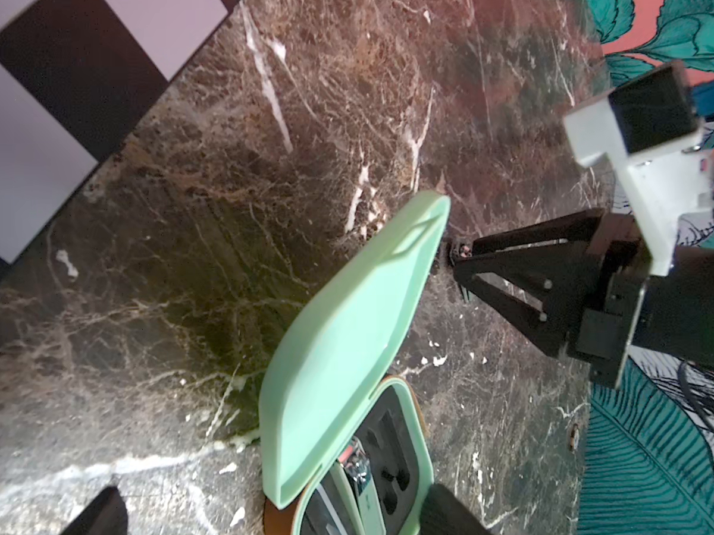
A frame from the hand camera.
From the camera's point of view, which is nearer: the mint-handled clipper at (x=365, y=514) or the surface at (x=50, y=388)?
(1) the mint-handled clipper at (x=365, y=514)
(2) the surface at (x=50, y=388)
2
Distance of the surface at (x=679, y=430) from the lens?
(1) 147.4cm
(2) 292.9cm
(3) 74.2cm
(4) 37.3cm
3
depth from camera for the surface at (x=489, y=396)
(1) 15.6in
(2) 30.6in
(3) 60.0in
1
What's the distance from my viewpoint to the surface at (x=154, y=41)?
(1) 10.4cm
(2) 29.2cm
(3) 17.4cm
1
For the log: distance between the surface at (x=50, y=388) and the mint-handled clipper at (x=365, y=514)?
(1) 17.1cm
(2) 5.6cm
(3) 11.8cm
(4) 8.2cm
1
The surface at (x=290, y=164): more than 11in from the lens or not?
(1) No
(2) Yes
1
